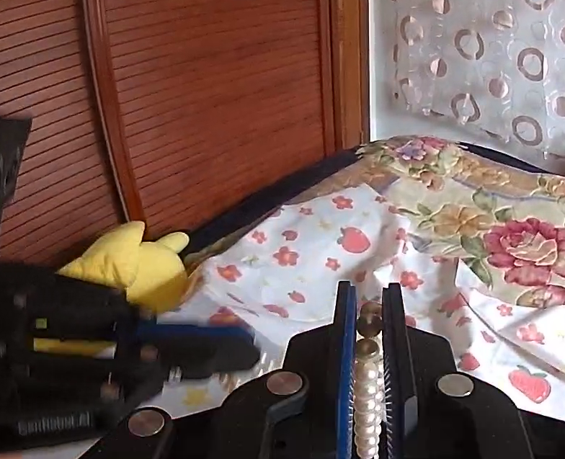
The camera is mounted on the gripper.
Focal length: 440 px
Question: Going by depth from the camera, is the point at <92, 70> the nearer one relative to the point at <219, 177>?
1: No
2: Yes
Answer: 2: Yes

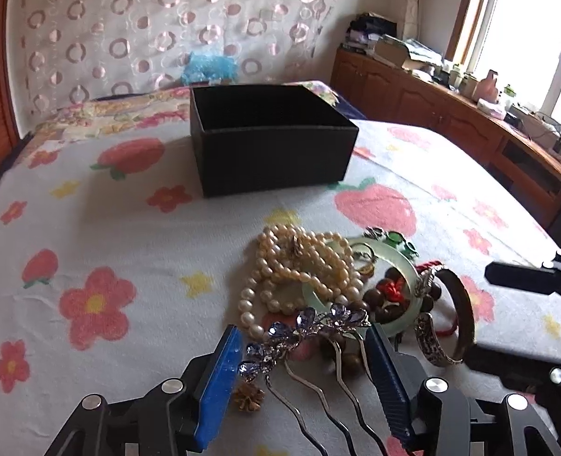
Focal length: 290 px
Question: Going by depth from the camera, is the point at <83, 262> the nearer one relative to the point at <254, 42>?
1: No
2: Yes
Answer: 2: Yes

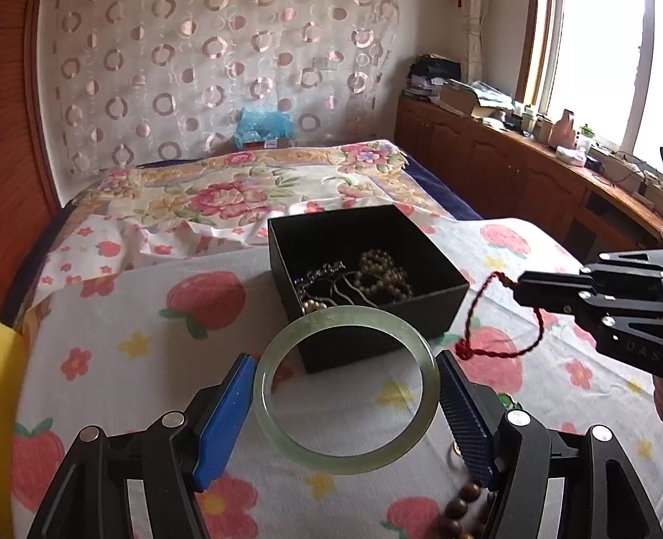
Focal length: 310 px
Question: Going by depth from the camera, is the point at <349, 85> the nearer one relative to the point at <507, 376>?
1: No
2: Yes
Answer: 1: No

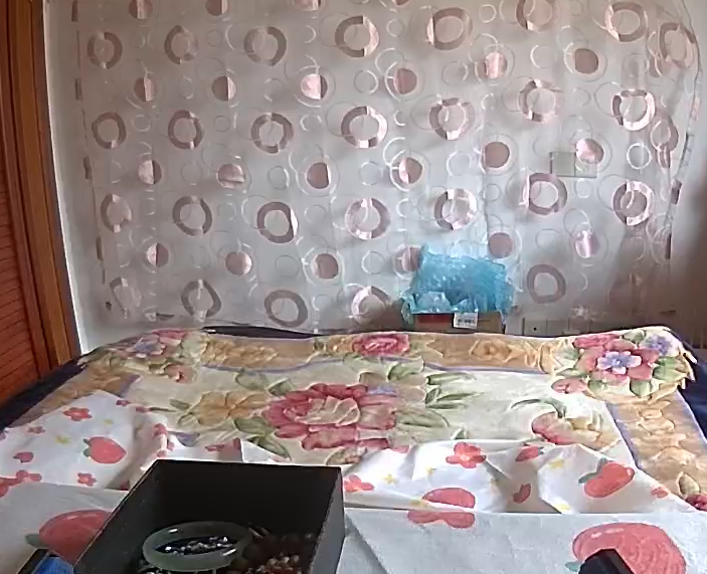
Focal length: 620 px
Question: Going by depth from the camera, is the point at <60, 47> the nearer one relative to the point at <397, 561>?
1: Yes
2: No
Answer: 2: No

